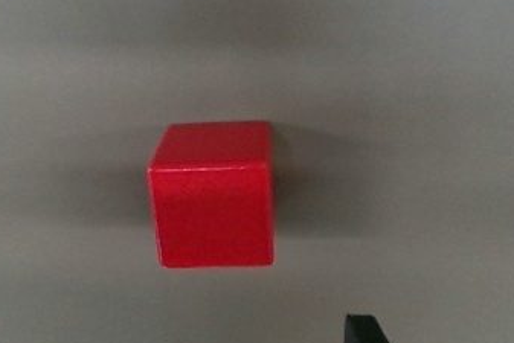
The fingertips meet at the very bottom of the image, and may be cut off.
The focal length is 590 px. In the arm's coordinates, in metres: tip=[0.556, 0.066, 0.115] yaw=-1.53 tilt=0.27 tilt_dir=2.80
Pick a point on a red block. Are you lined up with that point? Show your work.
Red block: at (209, 174)
Spot straight below the gripper: (204, 189)
Error right in the image ≈ 0.002 m
Error up in the image ≈ 0.007 m
Image right, in the arm's axes = (cos(yaw), sin(yaw)) = (cos(-1.53), sin(-1.53)) = (0.041, -0.999)
Image up, in the arm's axes = (-sin(yaw), cos(yaw)) = (0.999, 0.041)
Move = error right * image right + error up * image up = 0.002 * (0.041, -0.999) + 0.007 * (0.999, 0.041) = (0.007, -0.002) m
Goal = tip + move = (0.556, 0.066) + (0.007, -0.002) = (0.563, 0.064) m
Distance to move = sqrt(0.007^2 + (-0.002)^2) = 0.007 m
Lined up (within 0.02 m)? 0.007 < 0.02, so yes
